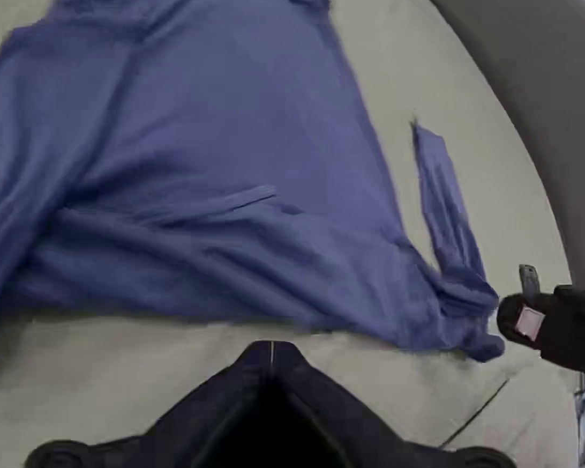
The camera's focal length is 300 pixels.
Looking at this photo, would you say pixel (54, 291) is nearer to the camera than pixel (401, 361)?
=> yes
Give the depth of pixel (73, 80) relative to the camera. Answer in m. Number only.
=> 0.164
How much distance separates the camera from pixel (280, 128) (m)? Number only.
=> 0.243
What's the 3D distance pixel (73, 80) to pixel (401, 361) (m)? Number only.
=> 0.337
